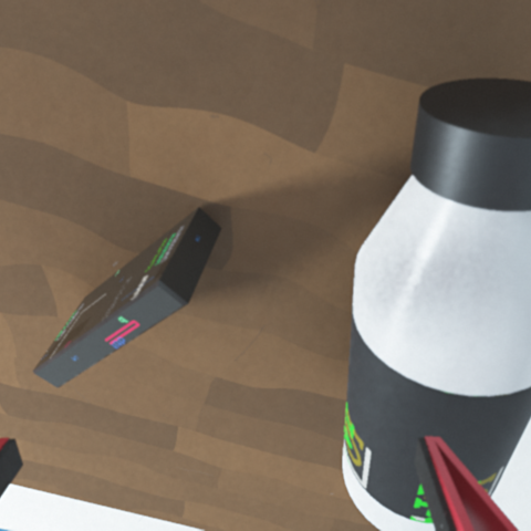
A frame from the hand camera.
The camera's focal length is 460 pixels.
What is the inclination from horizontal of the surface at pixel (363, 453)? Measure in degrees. 52
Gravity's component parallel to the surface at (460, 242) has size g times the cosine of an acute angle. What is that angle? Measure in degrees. 56
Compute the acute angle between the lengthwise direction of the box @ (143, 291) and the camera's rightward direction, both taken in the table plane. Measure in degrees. 43
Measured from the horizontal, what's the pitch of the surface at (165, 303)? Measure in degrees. 0
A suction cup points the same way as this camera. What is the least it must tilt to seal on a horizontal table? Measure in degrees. 40
